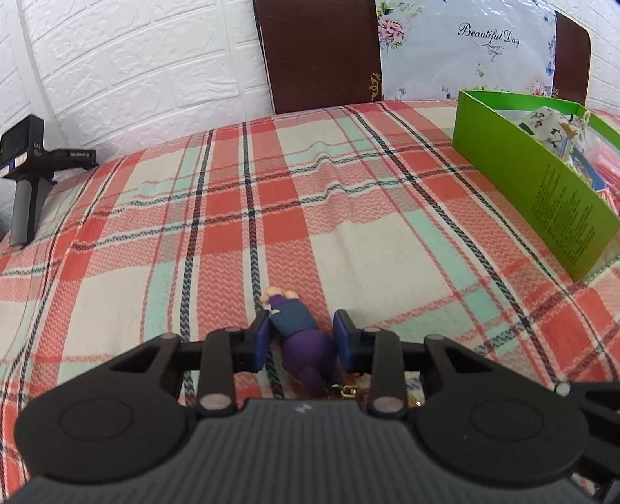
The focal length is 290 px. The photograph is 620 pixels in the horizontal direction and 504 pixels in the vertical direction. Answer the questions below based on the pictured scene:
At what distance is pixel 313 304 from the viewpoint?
0.174 m

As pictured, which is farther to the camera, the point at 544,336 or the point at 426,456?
the point at 544,336

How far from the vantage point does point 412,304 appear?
0.165m

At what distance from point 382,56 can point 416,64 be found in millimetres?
63

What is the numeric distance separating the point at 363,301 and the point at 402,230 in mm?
67

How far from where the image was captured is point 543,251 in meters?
0.176

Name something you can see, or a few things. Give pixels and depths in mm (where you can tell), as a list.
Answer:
- bench (348, 240): 205 mm
- small gold chain (348, 390)
- little doll (297, 330): 135 mm
- green box (524, 185): 196 mm
- grey handle (24, 184)

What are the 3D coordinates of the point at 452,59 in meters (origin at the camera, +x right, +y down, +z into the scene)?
(0.247, -0.328, 0.379)

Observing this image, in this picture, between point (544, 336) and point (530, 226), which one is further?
point (530, 226)

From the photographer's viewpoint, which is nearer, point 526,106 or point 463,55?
point 526,106

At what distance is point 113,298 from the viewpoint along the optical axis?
0.186m

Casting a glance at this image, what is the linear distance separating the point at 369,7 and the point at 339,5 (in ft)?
0.145

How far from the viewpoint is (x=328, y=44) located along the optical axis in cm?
34.6

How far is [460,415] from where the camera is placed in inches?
2.08

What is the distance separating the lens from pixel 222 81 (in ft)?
1.222

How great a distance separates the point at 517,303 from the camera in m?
0.152

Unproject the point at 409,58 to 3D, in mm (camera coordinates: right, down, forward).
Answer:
(160, -306, 373)

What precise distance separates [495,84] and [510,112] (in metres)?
0.254
